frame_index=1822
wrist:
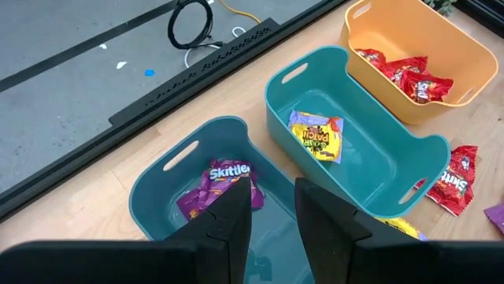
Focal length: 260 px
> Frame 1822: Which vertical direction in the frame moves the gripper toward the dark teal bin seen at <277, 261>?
Down.
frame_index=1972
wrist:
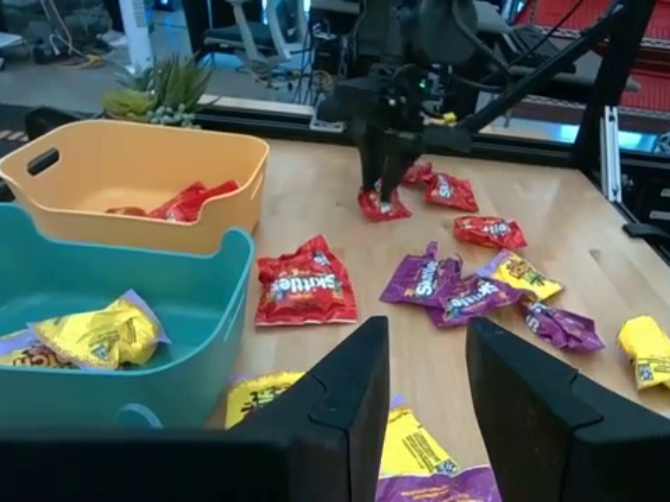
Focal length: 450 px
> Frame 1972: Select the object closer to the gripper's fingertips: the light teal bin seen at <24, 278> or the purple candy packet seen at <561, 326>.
The purple candy packet.
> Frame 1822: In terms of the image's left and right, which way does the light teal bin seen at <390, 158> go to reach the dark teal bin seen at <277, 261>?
Left.
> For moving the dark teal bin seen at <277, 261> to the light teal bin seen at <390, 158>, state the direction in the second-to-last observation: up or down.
Up.
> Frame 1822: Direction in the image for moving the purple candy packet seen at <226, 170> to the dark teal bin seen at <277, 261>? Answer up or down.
Down.
